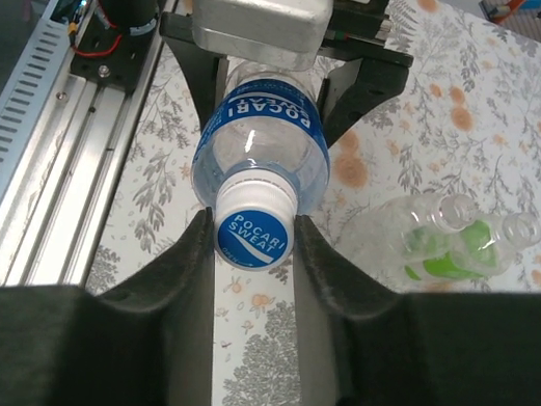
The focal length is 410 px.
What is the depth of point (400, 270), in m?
0.470
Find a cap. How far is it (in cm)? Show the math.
Position in the image: (257, 200)
Endpoints: (256, 169), (256, 269)
Span in the image = 269 - 169 = 100 px
Physical span ~ 3.6 cm
Distance from the camera = focal length * physical span / span in the image = 410 * 3.6 / 100 = 14.8 cm
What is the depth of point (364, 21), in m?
0.124
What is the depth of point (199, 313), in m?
0.085
